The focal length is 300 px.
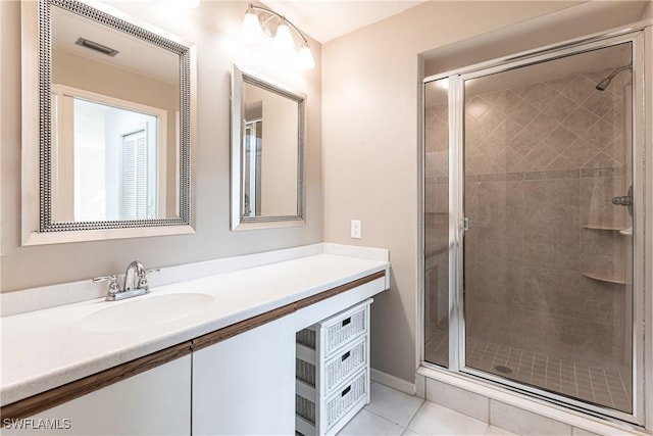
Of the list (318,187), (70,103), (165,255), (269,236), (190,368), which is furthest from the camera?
(318,187)

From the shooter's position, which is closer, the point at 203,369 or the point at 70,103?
the point at 203,369

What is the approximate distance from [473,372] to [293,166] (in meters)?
1.71

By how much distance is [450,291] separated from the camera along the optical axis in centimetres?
191

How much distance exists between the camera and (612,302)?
1654 millimetres

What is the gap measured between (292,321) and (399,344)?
0.99 m

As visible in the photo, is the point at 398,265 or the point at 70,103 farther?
the point at 398,265

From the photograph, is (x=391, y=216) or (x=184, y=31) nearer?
(x=184, y=31)

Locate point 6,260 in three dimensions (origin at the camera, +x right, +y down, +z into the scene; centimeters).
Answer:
(-106, 14, 100)

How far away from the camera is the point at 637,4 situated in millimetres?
1407

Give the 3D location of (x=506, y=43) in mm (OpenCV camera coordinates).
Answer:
(1037, -1005, 1737)

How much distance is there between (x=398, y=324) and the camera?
1.94 metres

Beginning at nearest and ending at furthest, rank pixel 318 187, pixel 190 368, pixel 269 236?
pixel 190 368, pixel 269 236, pixel 318 187

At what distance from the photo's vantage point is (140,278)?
124cm

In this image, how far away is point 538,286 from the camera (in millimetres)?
2115

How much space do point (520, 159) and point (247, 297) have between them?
1.97 m

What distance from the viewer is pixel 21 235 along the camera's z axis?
1.02m

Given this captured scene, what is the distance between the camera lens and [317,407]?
4.76 ft

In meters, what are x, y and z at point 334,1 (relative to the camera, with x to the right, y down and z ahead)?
(0.05, -1.28, 1.78)

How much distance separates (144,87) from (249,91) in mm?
559

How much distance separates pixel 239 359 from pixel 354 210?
1.30 m

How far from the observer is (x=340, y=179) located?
2.18 meters

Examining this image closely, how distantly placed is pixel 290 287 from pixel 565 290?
1869 mm
